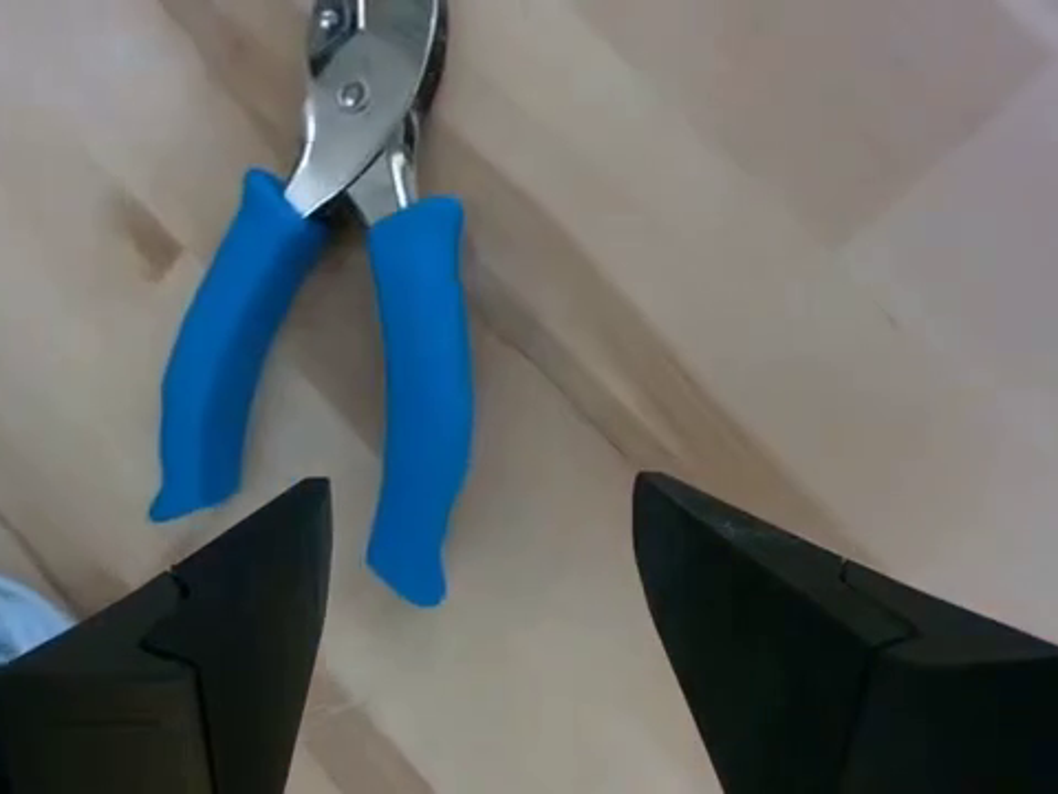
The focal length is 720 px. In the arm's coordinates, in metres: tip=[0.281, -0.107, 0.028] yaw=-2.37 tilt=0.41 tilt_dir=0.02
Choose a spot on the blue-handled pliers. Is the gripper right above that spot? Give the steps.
Blue-handled pliers: pixel (375, 36)
Spot straight below the gripper: (535, 470)
Offset right in the picture ≈ -0.028 m
Offset up in the picture ≈ 0.082 m
Picture right, in the arm's axes = (cos(yaw), sin(yaw)) = (cos(-2.37), sin(-2.37)) = (-0.717, -0.697)
Picture up, in the arm's axes = (-sin(yaw), cos(yaw)) = (0.697, -0.717)
Move = offset right × picture right + offset up × picture up = -0.028 × (-0.717, -0.697) + 0.082 × (0.697, -0.717) = (0.077, -0.039) m
New position = tip + move = (0.281, -0.107) + (0.077, -0.039) = (0.358, -0.146) m
Length of the move = √(0.077² + (-0.039)²) = 0.086 m
Lined up (within 0.02 m)? 0.086 ≥ 0.02, so no
